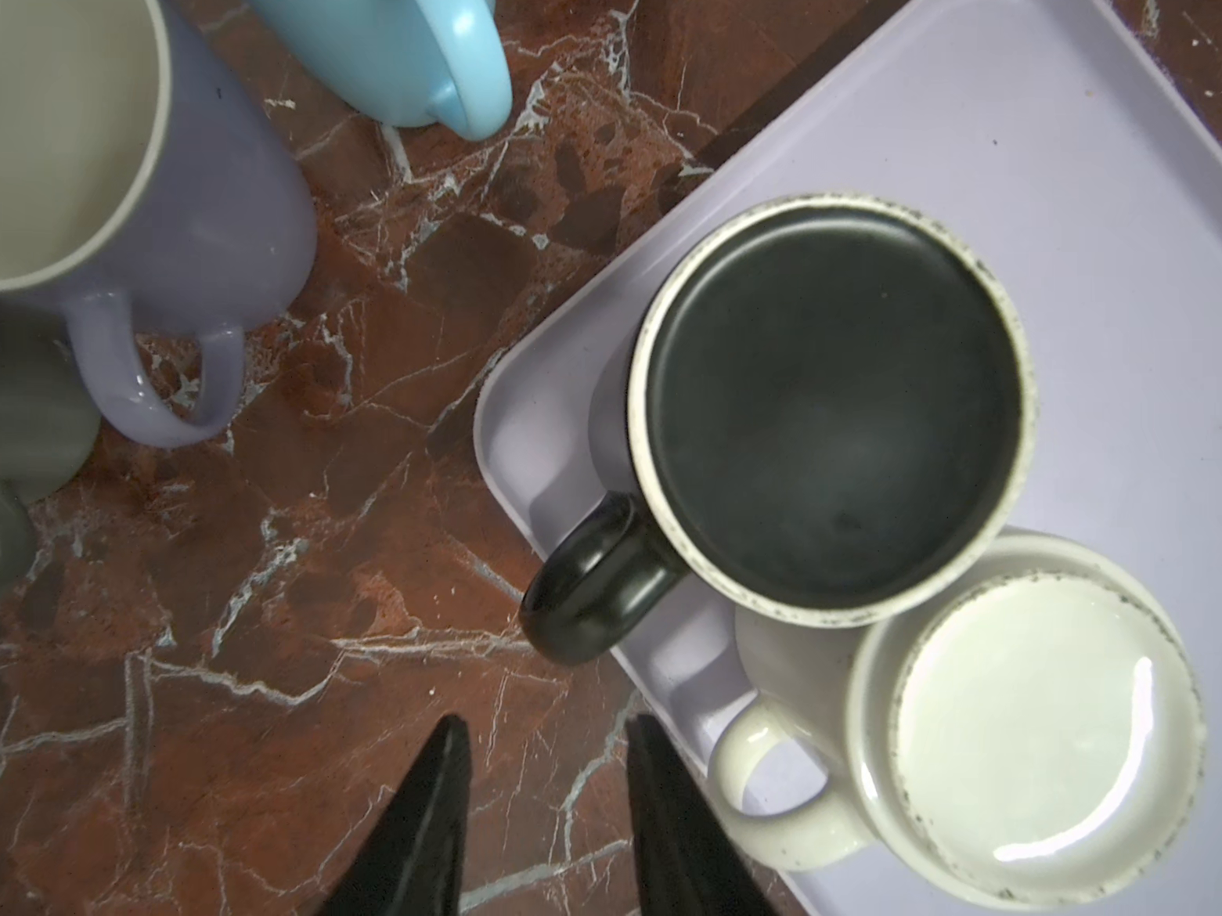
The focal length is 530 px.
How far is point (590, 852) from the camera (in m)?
0.202
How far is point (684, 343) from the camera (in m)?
0.104
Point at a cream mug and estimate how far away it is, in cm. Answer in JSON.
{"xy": [999, 722], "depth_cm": 11.8}
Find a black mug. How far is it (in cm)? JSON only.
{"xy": [821, 376], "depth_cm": 10.4}
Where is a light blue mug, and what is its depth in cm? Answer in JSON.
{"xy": [398, 40], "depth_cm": 14.2}
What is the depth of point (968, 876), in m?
0.117
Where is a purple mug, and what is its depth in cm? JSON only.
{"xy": [44, 150], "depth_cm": 16.6}
